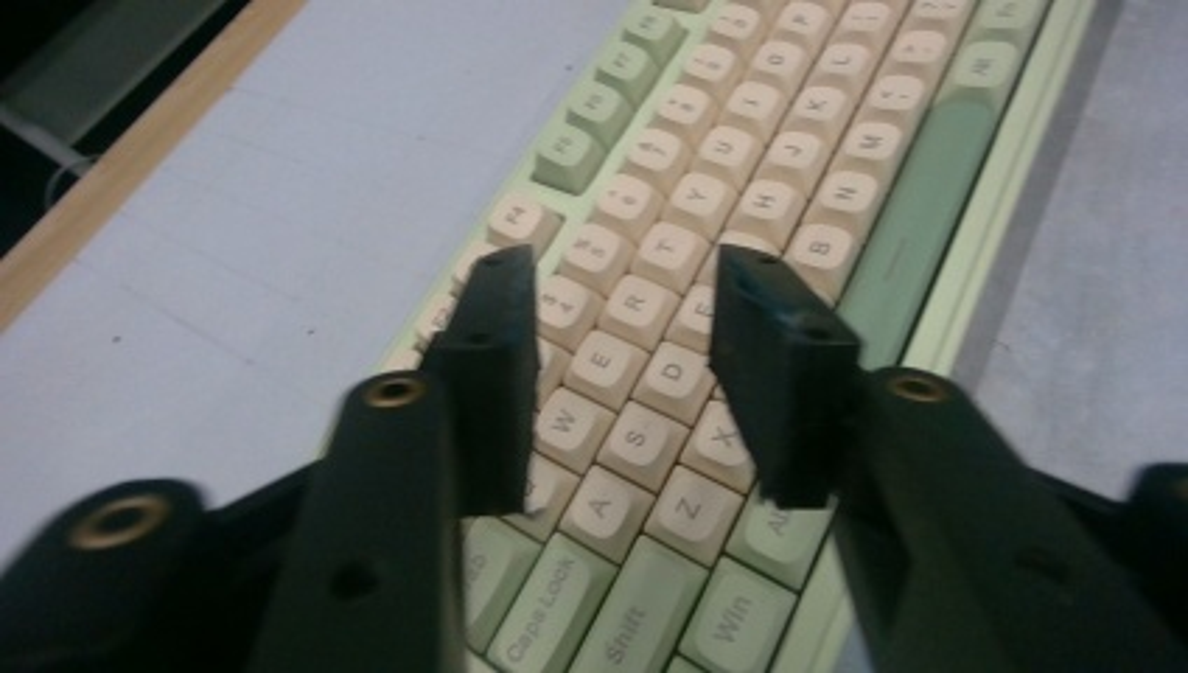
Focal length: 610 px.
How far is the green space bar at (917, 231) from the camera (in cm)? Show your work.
Real size ≈ 1.7 cm
Opposite edges: (880, 215), (944, 243)
Size in pixels = √((944 − 880)² + (243 − 215)²) = 70 px
Depth = focal length × real size / size in pixels = 610 × 1.7 / 70 = 14.8 cm
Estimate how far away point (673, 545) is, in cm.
13.7
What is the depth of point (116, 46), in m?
1.274
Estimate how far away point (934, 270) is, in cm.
15.9
